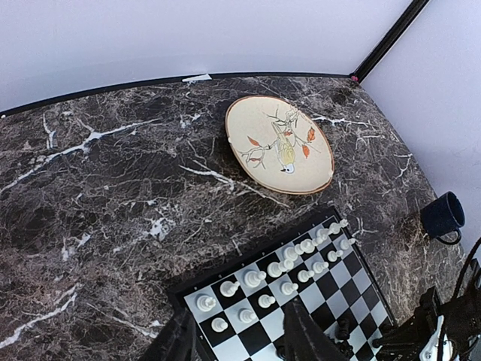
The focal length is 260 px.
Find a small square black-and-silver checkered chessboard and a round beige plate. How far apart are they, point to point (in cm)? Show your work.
Small square black-and-silver checkered chessboard: pixel (344, 291), depth ≈ 31.9 cm
Round beige plate: pixel (281, 148), depth ≈ 41.8 cm
Difference in the image plane ≈ 22.3 cm
Depth difference = 41.8 − 31.9 = 9.9 cm
Distance = √(difference in the image plane² + depth difference²) = √(22.3² + 9.9²) = 24.4 cm
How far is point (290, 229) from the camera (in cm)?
34.2
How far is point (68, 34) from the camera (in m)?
0.271
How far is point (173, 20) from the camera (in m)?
0.346
